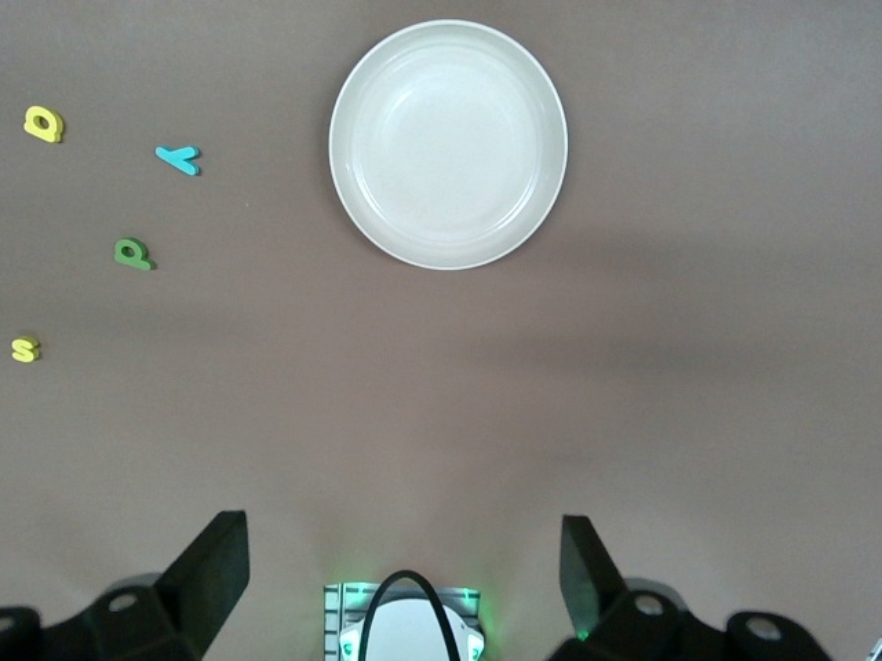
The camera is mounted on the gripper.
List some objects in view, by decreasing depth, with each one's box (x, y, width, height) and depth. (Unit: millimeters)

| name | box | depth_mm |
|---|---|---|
| yellow letter | [11, 336, 29, 28] | 515 |
| white plate | [329, 21, 239, 249] | 456 |
| yellow letter | [23, 106, 40, 37] | 443 |

